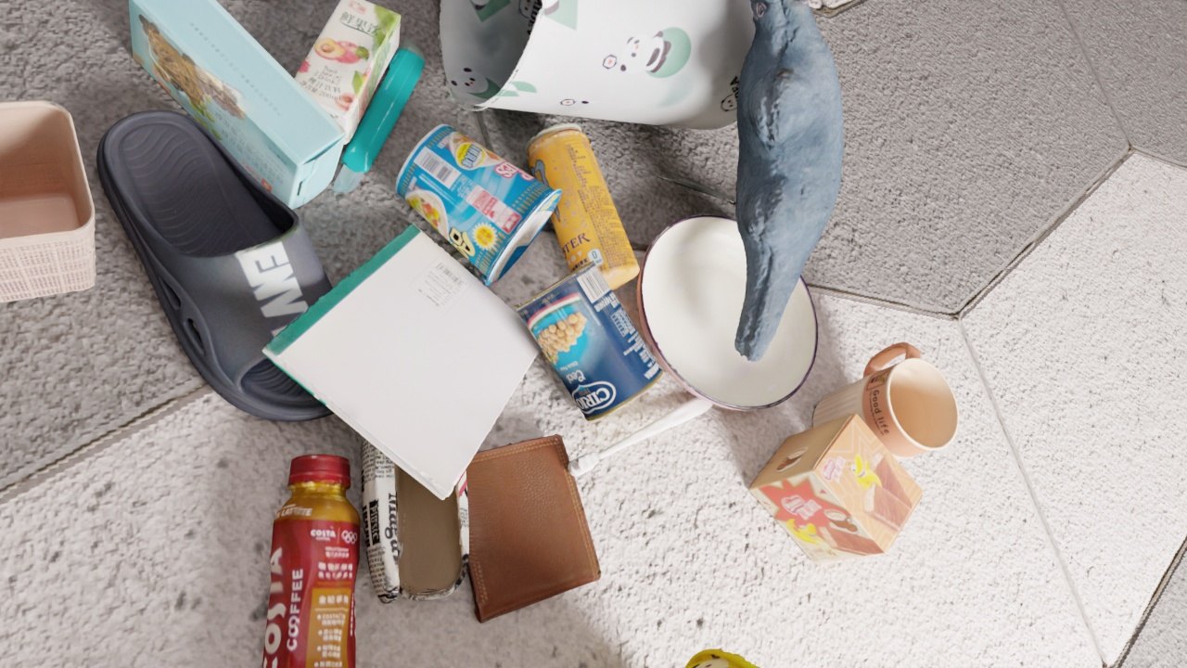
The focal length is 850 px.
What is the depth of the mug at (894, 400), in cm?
79.5
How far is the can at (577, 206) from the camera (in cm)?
75.2
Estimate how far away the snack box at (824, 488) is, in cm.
74.5
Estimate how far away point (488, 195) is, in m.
0.65
